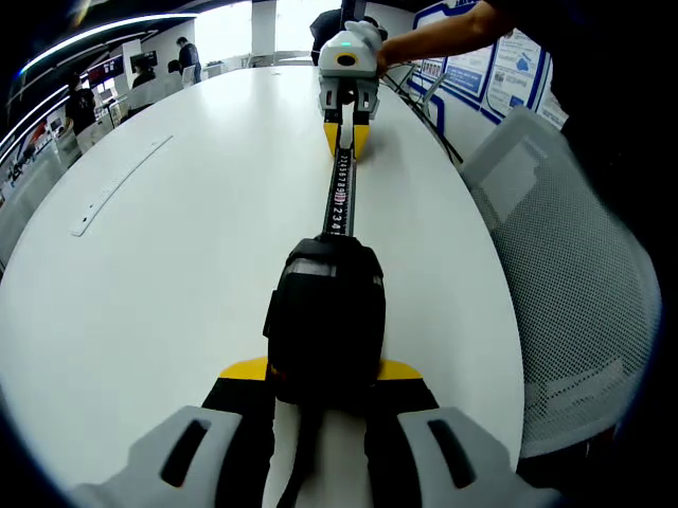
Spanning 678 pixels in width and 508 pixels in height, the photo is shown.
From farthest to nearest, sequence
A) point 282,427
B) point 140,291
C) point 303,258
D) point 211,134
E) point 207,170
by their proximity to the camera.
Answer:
point 211,134
point 207,170
point 140,291
point 282,427
point 303,258

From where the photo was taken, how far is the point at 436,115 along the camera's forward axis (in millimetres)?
2484

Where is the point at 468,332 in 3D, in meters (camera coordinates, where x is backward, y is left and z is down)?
(-0.161, -0.119, 0.065)

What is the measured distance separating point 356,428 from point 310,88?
2.880 ft

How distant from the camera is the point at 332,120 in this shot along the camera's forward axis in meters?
0.262

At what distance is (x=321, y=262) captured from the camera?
0.083 metres

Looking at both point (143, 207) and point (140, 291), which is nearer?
point (140, 291)

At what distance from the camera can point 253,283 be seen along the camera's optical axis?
169 millimetres

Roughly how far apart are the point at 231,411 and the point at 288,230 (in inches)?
6.52

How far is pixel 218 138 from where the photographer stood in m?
0.323

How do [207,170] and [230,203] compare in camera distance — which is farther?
[207,170]

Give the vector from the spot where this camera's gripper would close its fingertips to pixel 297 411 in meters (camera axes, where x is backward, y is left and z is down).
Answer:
(-0.002, 0.026, 0.039)

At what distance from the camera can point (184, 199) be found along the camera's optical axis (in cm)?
22.0

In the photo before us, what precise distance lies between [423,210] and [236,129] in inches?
14.18

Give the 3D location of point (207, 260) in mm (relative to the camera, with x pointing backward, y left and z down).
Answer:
(-176, 110, 2)

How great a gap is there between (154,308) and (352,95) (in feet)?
1.242

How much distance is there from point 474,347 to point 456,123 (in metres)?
2.956

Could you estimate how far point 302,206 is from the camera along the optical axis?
0.742 ft

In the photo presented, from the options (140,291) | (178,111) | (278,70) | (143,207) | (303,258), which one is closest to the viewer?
(303,258)

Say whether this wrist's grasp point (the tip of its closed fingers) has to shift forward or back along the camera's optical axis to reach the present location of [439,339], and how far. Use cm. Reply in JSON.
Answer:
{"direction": "forward", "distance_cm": 4.1}

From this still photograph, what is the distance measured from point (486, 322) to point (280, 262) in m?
0.197

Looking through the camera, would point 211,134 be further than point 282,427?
Yes

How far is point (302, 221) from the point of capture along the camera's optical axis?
0.214 meters

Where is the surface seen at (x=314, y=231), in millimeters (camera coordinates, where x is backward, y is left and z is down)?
(-207, 17, -25)

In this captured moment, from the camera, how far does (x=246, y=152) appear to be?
28.9 centimetres

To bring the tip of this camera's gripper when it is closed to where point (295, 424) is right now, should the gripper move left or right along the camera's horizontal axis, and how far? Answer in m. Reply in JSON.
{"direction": "left", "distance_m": 0.027}

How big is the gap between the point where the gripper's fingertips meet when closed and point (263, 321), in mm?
66
